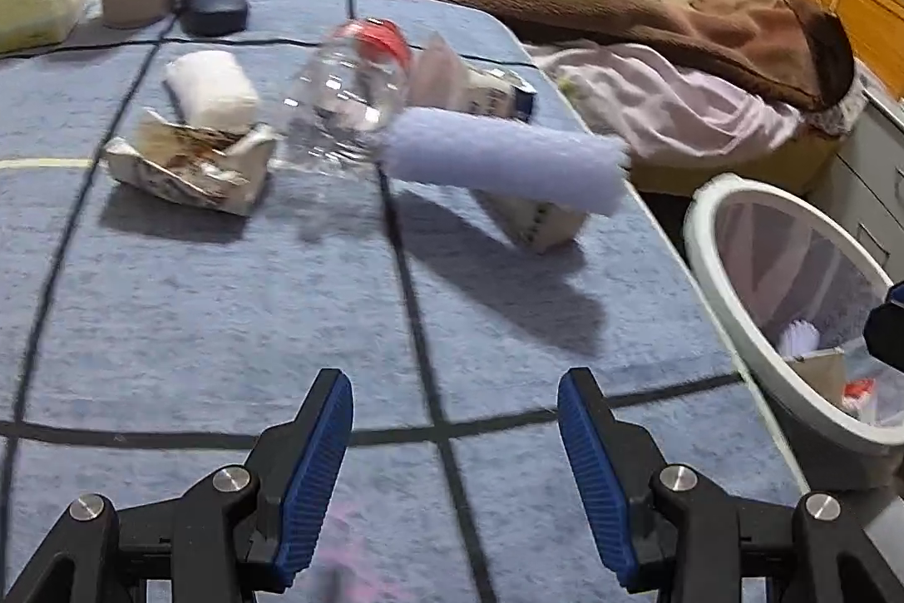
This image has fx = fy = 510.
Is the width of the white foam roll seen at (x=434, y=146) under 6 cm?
Yes.
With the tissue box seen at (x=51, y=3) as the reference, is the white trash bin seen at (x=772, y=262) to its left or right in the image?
Right.
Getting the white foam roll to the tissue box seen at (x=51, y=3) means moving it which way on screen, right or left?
Left.
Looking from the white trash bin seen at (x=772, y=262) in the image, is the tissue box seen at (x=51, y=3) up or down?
Up.
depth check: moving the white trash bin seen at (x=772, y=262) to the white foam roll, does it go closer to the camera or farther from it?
Closer.
